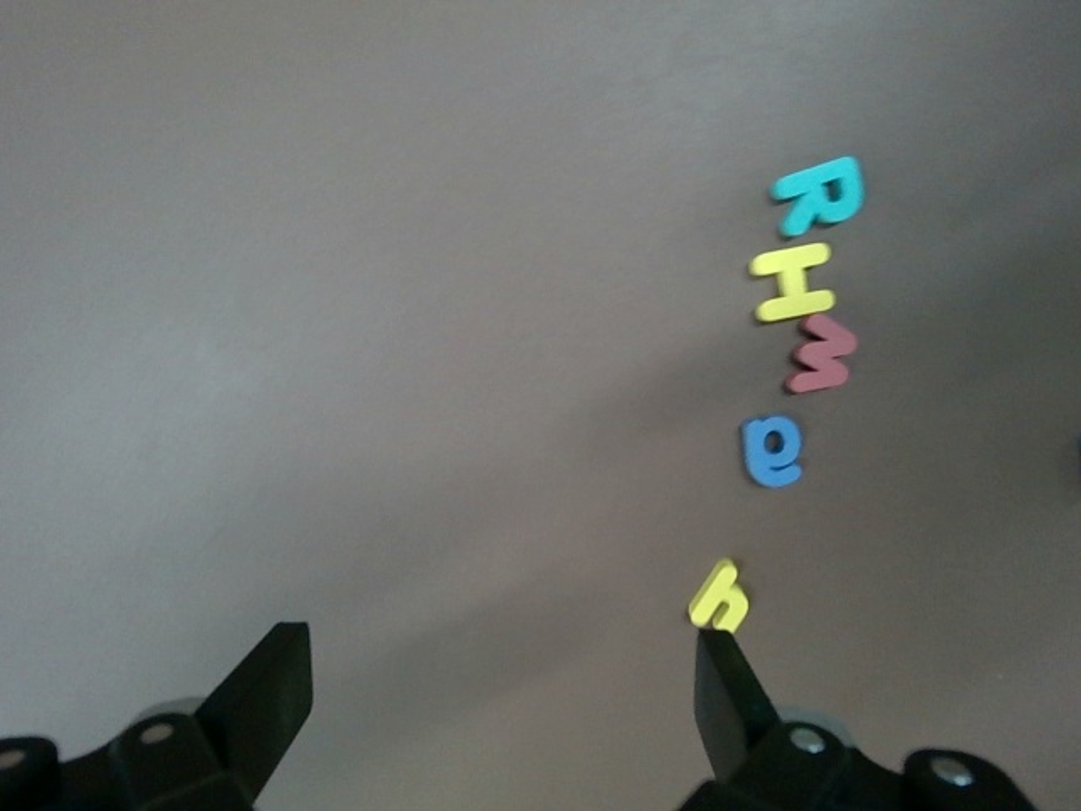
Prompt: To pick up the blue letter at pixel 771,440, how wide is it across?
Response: 2.5 cm.

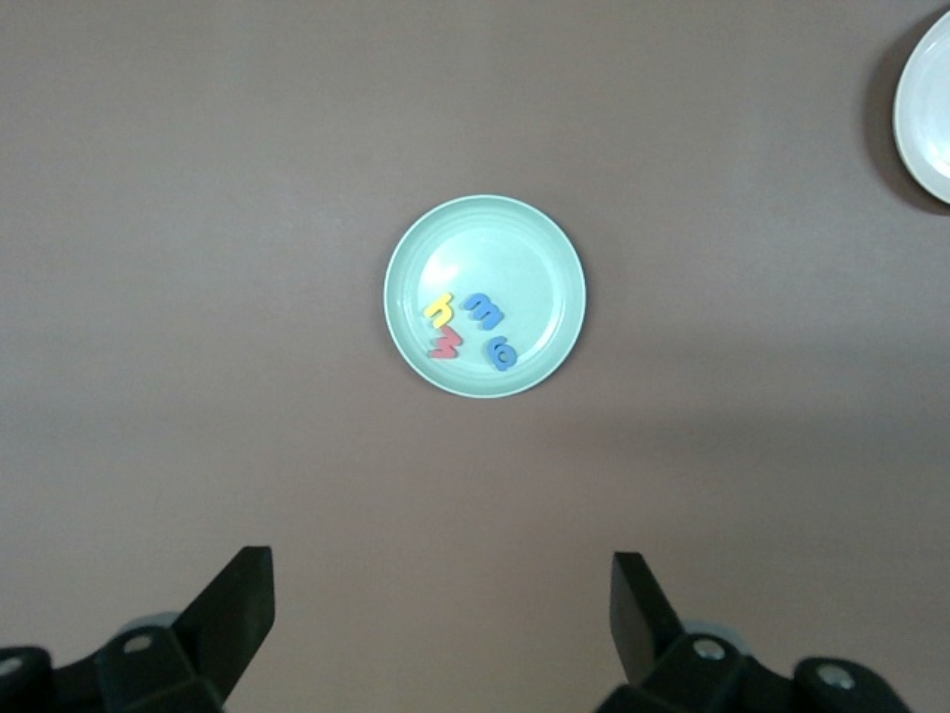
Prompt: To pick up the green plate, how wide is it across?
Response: 19.8 cm.

